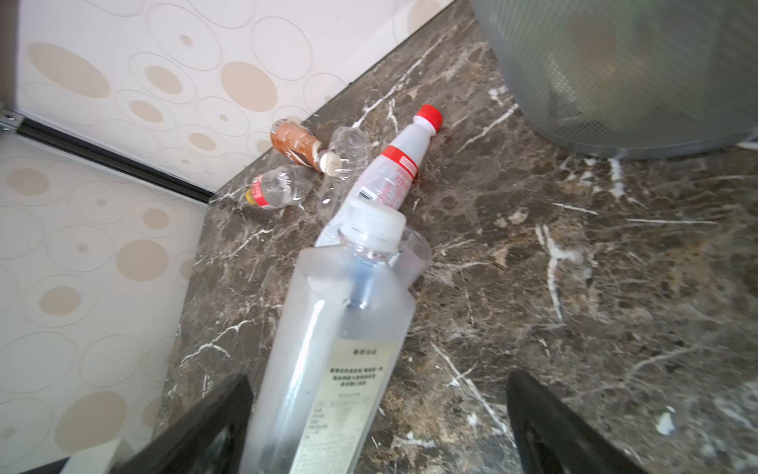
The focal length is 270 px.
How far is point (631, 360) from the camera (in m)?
0.165
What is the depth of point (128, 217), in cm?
69.3
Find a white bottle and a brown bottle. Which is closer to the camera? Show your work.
White bottle: at (348, 305), depth ≈ 11.1 cm
Brown bottle: at (293, 140), depth ≈ 43.0 cm
Depths: 11.1 < 43.0
Closer: white bottle
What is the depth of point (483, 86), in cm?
29.4
